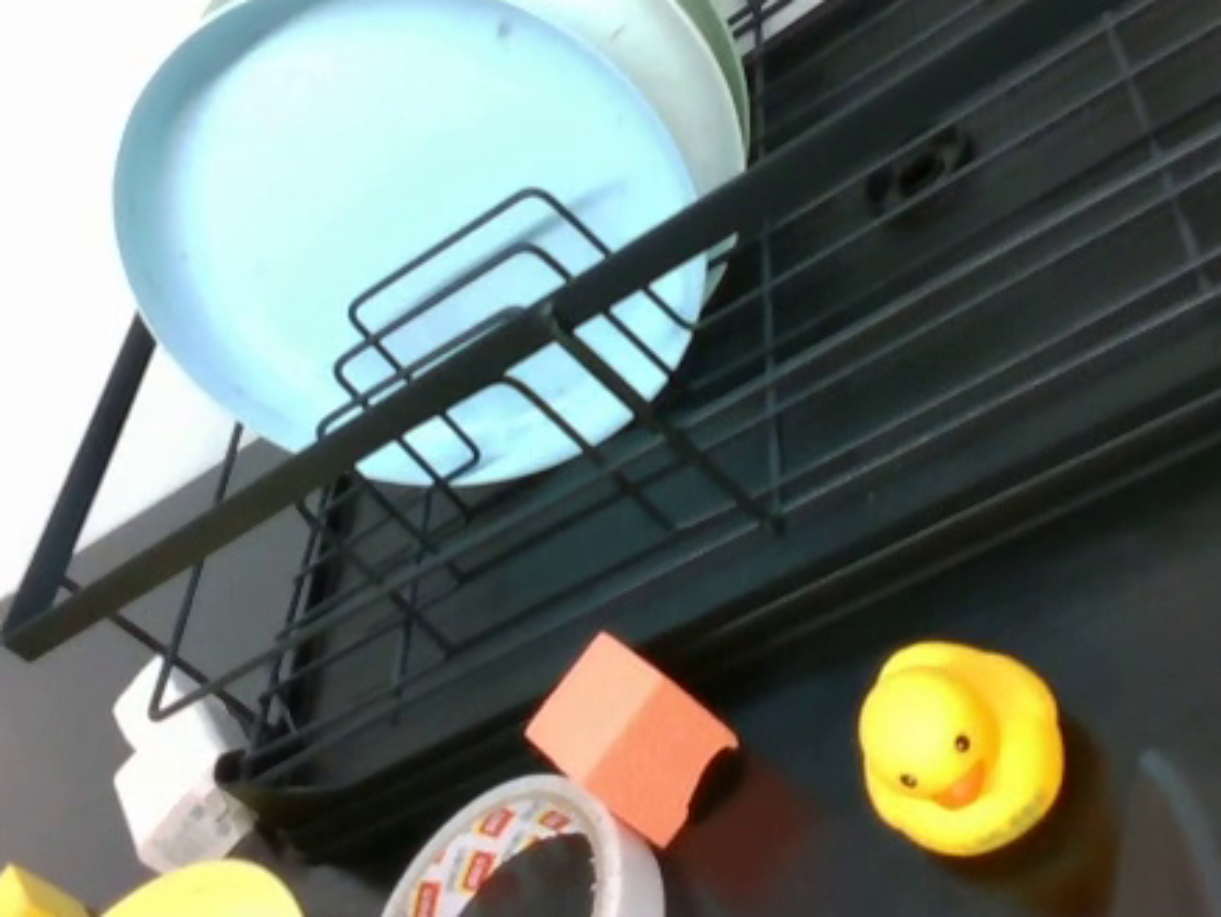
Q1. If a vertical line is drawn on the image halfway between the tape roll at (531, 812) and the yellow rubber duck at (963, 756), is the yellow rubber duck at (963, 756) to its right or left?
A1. Right

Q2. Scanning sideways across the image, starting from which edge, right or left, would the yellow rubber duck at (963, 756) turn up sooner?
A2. Right

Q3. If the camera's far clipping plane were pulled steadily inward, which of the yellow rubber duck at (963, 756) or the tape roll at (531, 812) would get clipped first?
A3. The yellow rubber duck

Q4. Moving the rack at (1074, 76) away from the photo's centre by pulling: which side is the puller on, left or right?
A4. Right

